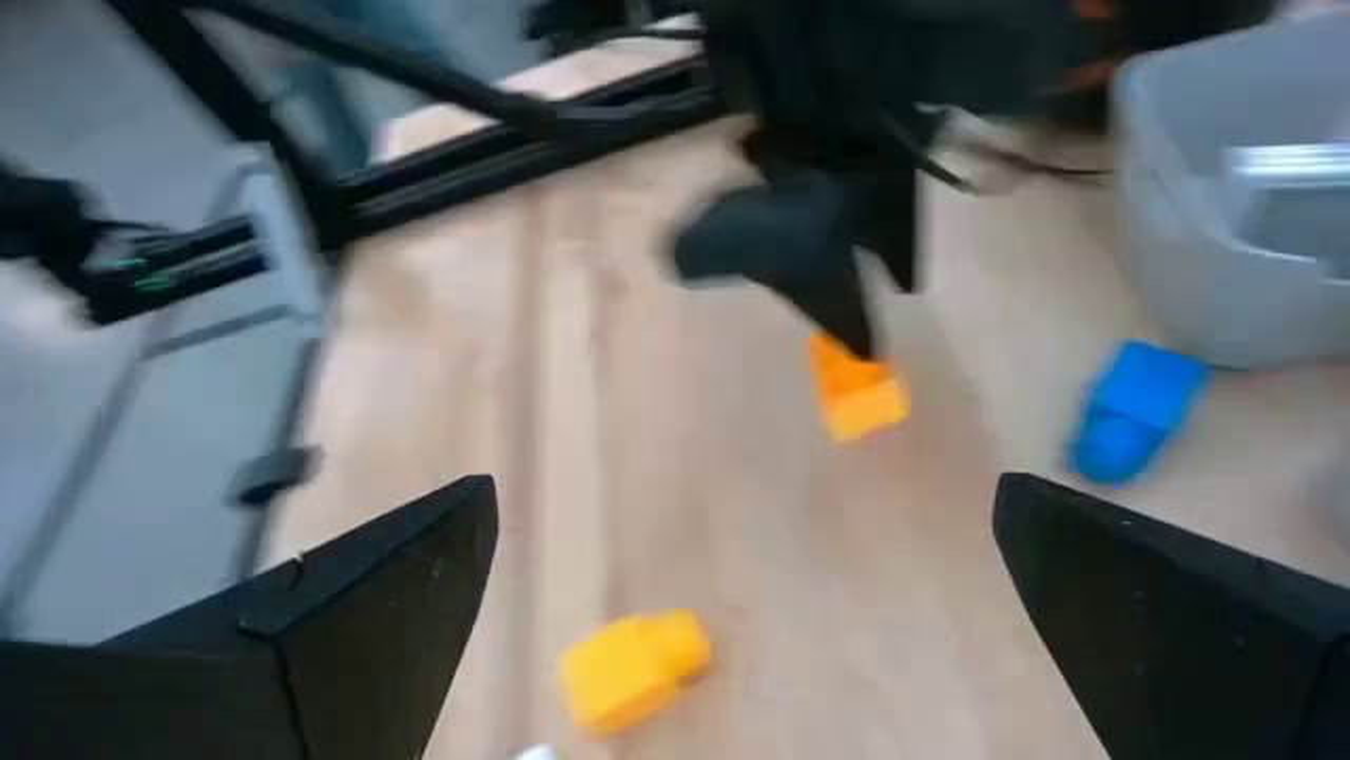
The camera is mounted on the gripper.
The blue block at x=1146, y=391 length in mm? 61 mm
How far is the yellow block at x=865, y=393 from where the picture was taken in mm? 281 mm
How far back from the lens is the blue block at x=1146, y=391 in mm? 279 mm
